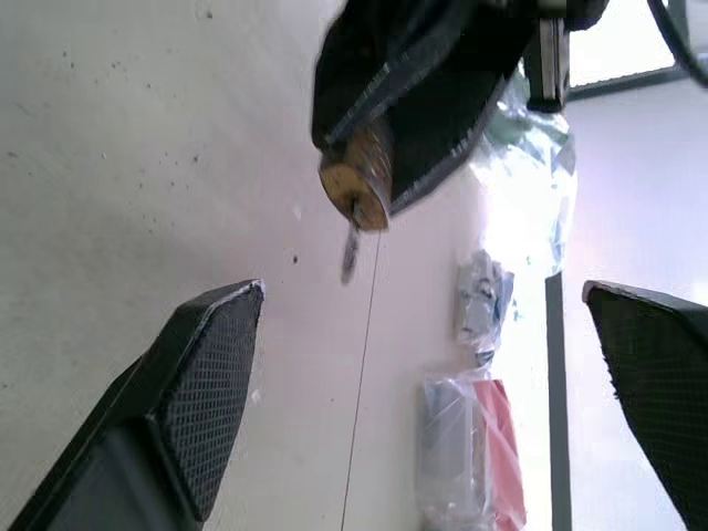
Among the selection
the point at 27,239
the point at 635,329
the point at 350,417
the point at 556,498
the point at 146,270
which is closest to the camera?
the point at 635,329

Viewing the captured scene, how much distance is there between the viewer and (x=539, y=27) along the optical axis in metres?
0.119

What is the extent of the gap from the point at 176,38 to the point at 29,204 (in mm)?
95

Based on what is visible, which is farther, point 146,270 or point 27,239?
point 146,270

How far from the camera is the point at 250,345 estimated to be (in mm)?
94

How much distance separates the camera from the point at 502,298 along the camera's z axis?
0.496 m

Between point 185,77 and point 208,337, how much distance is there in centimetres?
14.7

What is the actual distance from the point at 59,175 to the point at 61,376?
60 mm

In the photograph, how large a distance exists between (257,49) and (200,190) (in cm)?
9.0

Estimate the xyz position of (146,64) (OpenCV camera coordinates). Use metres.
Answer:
(-0.075, -0.075, 0.161)

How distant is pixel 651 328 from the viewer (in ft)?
0.249

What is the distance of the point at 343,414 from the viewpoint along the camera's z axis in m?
0.278

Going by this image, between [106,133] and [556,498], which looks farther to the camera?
[556,498]

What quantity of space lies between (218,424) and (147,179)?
114mm

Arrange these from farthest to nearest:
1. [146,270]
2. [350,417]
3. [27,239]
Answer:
1. [350,417]
2. [146,270]
3. [27,239]

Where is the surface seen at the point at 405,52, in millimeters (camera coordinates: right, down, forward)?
(11, -43, 87)

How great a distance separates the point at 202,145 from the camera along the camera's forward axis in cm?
18.3

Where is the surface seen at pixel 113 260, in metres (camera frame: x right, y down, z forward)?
(-0.077, -0.002, 0.142)

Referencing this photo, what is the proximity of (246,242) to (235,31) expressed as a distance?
0.102m

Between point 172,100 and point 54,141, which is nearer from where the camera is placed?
point 54,141

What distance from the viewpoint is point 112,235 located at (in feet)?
0.468

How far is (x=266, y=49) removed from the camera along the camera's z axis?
0.227 metres

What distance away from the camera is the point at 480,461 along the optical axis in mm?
345
